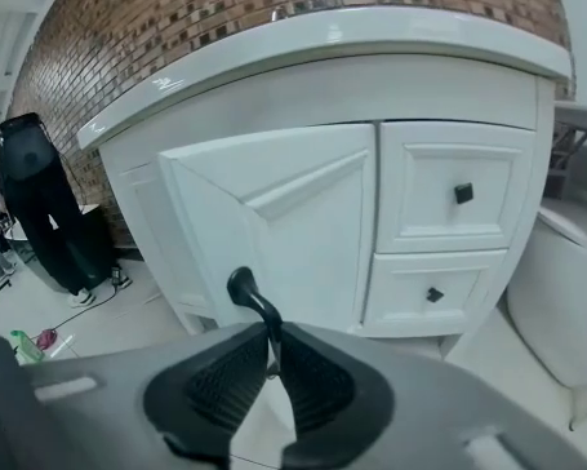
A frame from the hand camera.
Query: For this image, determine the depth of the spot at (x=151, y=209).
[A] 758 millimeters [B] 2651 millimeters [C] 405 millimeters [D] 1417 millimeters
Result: C
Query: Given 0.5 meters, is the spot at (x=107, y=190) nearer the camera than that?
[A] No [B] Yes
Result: A
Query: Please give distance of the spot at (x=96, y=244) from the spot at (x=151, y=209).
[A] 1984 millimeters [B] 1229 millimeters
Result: B
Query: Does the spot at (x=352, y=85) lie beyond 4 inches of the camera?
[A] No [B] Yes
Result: B
